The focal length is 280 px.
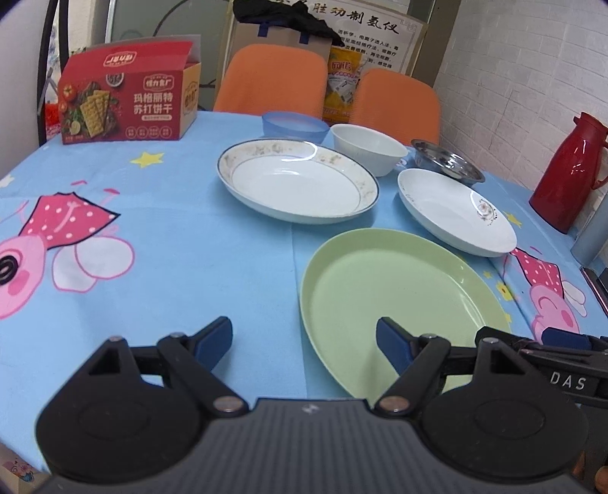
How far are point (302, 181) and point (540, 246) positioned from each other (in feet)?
1.380

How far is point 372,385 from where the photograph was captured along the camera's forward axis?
0.518 feet

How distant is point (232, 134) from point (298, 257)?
0.920 feet

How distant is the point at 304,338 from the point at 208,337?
0.075 meters

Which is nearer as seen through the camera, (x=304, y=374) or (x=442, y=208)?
(x=304, y=374)

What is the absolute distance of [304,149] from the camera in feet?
1.156

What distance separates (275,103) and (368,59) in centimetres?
68.4

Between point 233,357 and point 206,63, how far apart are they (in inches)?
58.48

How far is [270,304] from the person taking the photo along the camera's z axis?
0.622 feet

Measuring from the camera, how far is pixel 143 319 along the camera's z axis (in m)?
0.154

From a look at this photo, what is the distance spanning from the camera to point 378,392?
0.506 ft

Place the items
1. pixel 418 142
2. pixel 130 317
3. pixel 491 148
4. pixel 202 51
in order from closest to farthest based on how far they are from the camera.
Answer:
pixel 130 317
pixel 418 142
pixel 491 148
pixel 202 51

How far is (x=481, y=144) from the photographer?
2.892 ft

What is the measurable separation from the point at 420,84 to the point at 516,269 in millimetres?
887

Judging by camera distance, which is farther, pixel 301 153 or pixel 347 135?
pixel 347 135

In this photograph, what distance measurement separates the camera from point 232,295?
0.188 meters

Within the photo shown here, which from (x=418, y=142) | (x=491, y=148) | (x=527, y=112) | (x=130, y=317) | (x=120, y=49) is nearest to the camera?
(x=130, y=317)

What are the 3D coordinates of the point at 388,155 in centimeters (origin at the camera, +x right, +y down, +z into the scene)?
(9.6, -12.3, 33.7)

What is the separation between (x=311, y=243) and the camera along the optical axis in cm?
24.7

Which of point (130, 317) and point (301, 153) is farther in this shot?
point (301, 153)

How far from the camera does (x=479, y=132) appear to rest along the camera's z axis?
884mm

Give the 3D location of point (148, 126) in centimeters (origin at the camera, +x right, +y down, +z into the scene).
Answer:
(-24.0, -18.4, 33.1)

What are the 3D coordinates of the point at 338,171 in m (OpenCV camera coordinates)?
(0.031, -0.101, 0.344)
